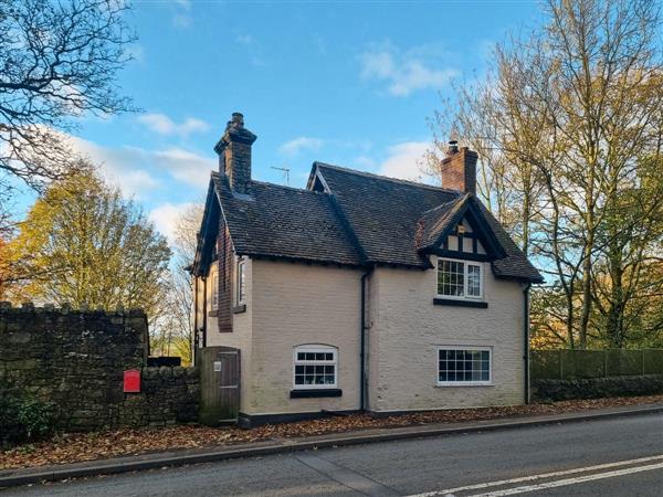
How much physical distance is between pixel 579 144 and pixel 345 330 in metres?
16.5

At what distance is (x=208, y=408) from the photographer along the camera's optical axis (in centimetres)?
1438

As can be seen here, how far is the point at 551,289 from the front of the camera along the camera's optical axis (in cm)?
2700

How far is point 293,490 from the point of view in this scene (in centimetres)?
820

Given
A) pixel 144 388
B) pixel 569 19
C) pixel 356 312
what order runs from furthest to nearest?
pixel 569 19, pixel 356 312, pixel 144 388

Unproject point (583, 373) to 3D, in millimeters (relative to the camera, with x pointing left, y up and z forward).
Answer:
(-9980, -4957, 20969)

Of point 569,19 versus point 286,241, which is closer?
point 286,241

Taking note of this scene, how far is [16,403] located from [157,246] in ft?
64.1

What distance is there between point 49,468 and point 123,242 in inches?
847

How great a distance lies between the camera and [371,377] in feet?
53.1

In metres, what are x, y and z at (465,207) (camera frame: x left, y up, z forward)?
(-4.54, 1.40, 17.95)

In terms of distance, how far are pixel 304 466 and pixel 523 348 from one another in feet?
38.1

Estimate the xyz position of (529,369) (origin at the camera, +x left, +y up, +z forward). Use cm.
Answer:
(-732, -447, 1958)

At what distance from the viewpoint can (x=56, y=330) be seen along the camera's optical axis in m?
13.4

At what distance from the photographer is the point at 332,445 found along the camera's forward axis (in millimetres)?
11906

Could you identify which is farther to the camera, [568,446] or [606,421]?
[606,421]

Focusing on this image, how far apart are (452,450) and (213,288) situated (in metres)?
11.3

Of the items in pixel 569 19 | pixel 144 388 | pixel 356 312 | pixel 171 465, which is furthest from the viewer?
pixel 569 19

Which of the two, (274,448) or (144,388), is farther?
(144,388)

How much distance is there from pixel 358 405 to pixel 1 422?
934 centimetres

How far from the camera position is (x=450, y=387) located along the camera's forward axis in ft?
56.4

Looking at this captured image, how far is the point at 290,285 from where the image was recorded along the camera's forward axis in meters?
15.5

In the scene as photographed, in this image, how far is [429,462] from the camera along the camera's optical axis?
986 centimetres
